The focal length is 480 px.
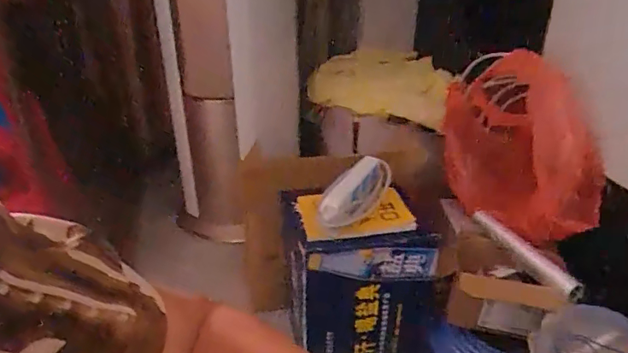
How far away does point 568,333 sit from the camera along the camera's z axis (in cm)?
78.3

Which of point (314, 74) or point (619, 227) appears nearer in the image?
point (619, 227)

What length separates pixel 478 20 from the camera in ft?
3.474

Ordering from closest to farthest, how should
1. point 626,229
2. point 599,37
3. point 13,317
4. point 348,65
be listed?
1. point 13,317
2. point 626,229
3. point 599,37
4. point 348,65

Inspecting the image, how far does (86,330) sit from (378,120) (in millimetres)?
1211

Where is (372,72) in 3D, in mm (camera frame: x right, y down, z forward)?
(174, -313, 1444)

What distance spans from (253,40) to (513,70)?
2.335ft

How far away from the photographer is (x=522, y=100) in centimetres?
113.3

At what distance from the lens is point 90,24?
1.211 m

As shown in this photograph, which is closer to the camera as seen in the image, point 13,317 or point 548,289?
point 13,317

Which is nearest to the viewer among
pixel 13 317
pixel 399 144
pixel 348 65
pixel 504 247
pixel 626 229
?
pixel 13 317

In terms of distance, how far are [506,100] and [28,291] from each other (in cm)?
113.3

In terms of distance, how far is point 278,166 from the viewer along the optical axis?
1.318 metres

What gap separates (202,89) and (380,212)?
669 millimetres

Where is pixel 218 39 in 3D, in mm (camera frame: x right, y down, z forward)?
(-250, -357, 1249)

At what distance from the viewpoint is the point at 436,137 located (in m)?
1.277

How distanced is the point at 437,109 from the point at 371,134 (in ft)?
0.745

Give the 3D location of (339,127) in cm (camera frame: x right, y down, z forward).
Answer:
(7.5, -14.3, 140.9)

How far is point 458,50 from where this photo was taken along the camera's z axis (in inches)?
51.59

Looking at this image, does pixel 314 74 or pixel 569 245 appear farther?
pixel 314 74

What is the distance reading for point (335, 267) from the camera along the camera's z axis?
2.810 ft

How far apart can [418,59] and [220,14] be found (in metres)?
0.664

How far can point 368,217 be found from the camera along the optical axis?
869 mm
